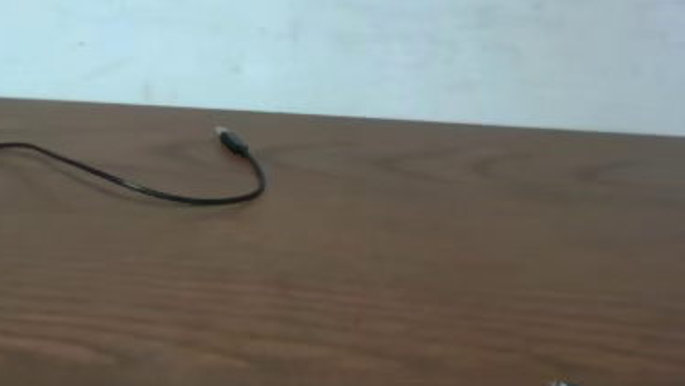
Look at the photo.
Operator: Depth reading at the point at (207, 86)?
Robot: About 582 mm.
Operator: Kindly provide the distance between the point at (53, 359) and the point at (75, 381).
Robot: About 20 mm.
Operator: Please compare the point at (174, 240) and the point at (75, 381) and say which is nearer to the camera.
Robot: The point at (75, 381).
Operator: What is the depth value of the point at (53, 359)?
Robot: About 292 mm.
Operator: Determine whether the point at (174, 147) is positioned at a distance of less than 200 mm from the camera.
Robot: No.
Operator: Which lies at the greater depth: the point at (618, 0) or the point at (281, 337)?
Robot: The point at (618, 0).
